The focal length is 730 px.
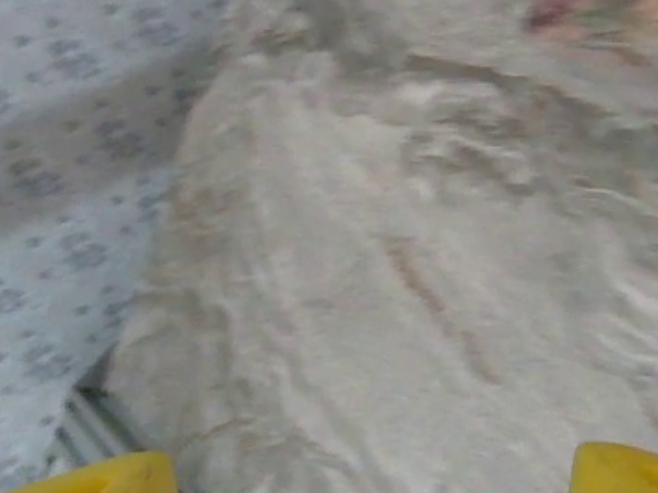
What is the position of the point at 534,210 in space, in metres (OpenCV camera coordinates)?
(0.105, -0.019, 0.365)

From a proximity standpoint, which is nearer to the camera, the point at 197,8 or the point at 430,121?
the point at 430,121

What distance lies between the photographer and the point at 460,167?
1.339 feet

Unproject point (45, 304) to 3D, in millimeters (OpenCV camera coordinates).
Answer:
(-274, 56, 719)

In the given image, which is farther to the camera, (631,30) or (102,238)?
(102,238)

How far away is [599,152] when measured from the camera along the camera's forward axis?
342 millimetres

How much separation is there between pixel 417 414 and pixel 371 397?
3.8 centimetres

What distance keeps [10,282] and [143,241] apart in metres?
0.132

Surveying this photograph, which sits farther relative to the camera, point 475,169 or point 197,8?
point 197,8

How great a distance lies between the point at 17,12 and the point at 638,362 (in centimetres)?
58.7

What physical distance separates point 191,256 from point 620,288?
1.273 feet

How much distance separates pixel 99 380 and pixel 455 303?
1.489 ft

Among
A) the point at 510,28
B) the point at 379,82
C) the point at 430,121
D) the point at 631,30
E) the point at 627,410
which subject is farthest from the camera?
the point at 379,82

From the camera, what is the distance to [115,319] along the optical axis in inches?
30.09

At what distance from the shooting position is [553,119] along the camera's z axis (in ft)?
1.201

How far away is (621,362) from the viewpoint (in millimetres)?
314

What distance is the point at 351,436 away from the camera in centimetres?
43.3

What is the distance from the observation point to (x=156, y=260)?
2.197 feet

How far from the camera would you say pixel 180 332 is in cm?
61.0

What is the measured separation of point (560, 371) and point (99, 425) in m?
0.484

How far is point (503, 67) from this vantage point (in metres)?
0.400

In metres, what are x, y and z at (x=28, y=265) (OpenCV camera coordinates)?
(-0.284, 0.018, 0.700)

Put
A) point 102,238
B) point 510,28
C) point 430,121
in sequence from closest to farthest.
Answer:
1. point 510,28
2. point 430,121
3. point 102,238
